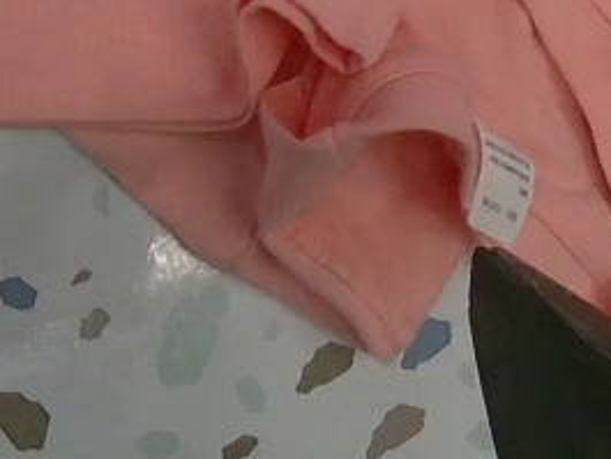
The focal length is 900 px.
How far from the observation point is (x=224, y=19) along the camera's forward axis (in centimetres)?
22.0

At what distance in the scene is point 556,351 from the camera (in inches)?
4.30

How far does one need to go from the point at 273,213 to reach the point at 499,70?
0.08m

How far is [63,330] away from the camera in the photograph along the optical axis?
22.4 centimetres

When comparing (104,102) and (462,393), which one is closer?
(104,102)

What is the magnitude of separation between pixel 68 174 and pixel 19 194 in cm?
1.2

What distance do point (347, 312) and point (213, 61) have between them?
72 millimetres

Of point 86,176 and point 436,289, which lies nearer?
point 86,176

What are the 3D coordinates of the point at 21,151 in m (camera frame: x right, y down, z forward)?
(-0.068, -0.019, 0.212)

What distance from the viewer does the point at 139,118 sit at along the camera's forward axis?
0.706 feet

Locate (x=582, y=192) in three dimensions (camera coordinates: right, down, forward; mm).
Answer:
(81, -11, 269)

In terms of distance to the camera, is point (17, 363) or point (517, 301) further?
point (17, 363)

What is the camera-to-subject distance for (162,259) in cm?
23.1

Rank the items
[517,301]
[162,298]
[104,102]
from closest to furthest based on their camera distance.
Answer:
[517,301], [104,102], [162,298]

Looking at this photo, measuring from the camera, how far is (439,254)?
24.6 centimetres

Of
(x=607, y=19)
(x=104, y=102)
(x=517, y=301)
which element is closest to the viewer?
(x=517, y=301)

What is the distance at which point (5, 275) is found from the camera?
21.6 centimetres

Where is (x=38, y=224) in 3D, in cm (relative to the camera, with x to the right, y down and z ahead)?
(-6.5, -0.1, 21.7)

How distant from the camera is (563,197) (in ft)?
0.88

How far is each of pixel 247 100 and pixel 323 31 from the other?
0.03 meters

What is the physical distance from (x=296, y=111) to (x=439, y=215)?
5.1 cm

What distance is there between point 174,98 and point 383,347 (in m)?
0.08

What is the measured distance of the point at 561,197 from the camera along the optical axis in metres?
0.27
